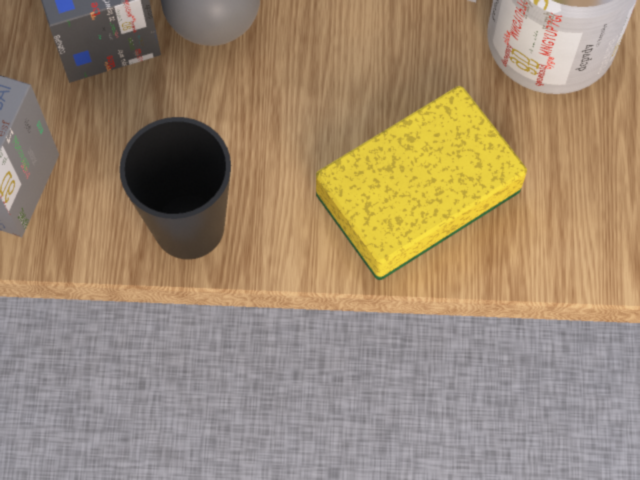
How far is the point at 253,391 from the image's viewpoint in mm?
1593

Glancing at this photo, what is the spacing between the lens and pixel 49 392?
1.593 metres

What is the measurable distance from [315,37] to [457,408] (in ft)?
2.287

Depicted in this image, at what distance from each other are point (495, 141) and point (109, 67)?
0.265 metres

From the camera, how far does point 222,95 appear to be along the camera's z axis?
3.188 ft

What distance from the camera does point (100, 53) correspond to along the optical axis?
3.128 ft

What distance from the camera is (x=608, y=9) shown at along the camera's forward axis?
87.2cm

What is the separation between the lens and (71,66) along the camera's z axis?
3.136 feet

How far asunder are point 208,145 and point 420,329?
2.568ft

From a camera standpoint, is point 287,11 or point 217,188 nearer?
point 217,188

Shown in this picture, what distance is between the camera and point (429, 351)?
1609 mm

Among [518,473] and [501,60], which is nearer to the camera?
[501,60]

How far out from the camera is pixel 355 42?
3.235ft

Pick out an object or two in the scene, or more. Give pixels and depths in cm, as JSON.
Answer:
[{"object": "sponge", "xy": [419, 182], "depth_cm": 91.1}]

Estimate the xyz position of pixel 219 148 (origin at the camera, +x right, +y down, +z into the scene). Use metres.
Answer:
(-0.060, -0.055, 0.860)

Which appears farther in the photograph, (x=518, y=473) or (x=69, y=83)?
(x=518, y=473)

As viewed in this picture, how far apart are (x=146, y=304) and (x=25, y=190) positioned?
0.726m

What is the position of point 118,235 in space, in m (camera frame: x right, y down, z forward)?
(-0.131, -0.003, 0.935)
